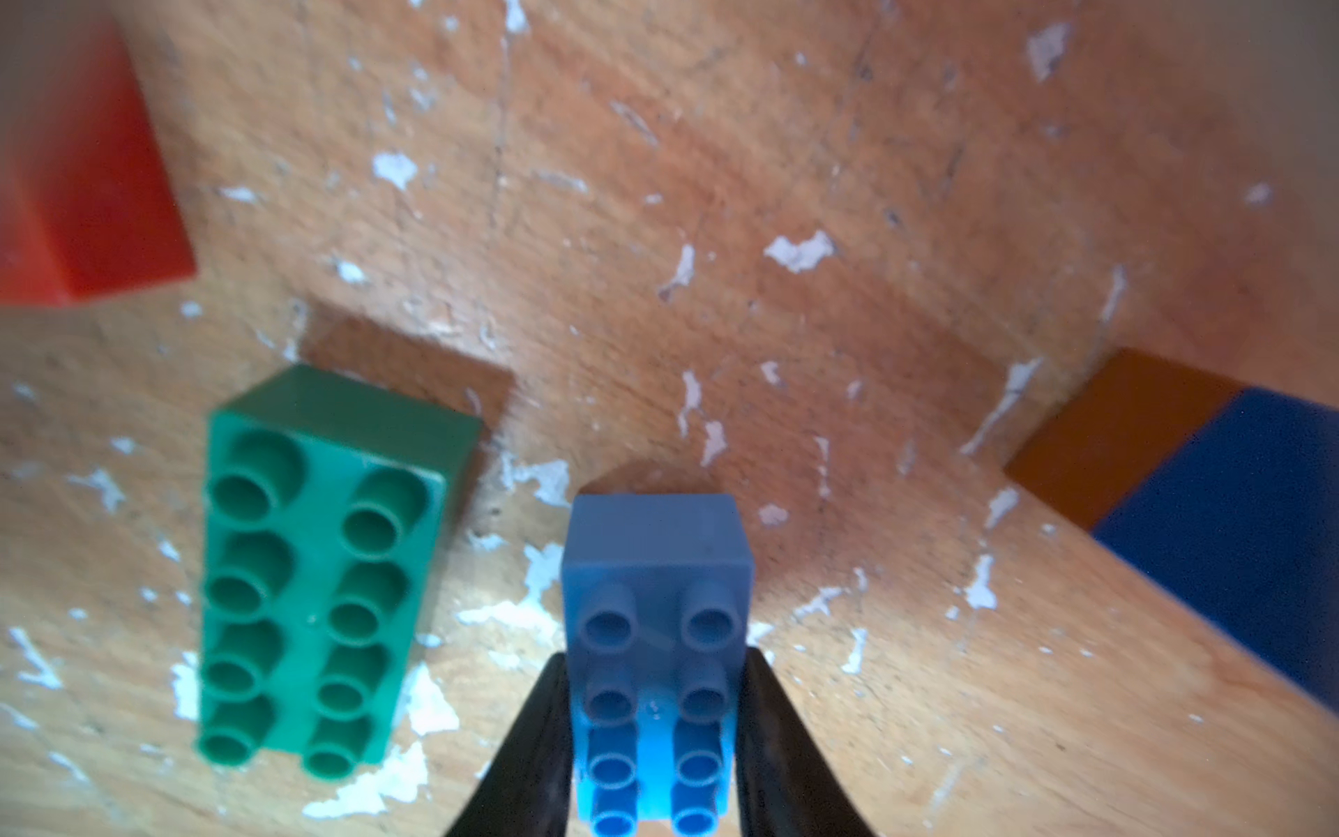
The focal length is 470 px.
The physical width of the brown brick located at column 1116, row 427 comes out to 0.02 metres.
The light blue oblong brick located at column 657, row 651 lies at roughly 0.08 metres from the camera.
